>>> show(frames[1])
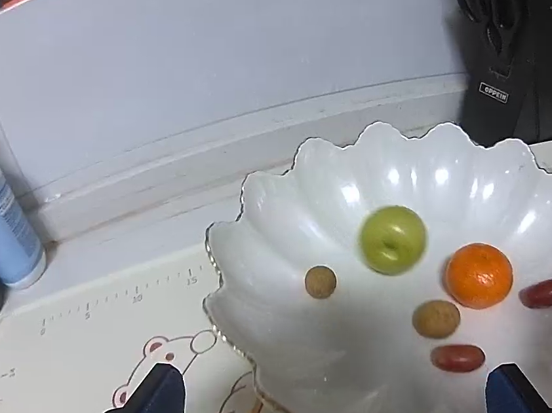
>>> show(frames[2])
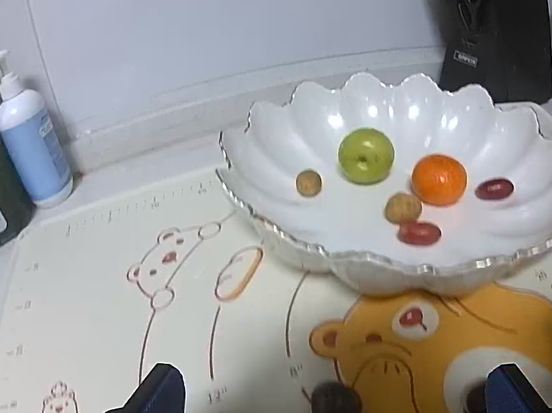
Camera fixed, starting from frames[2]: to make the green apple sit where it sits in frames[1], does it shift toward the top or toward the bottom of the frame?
toward the bottom
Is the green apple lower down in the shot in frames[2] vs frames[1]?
no
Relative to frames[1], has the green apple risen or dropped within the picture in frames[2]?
risen
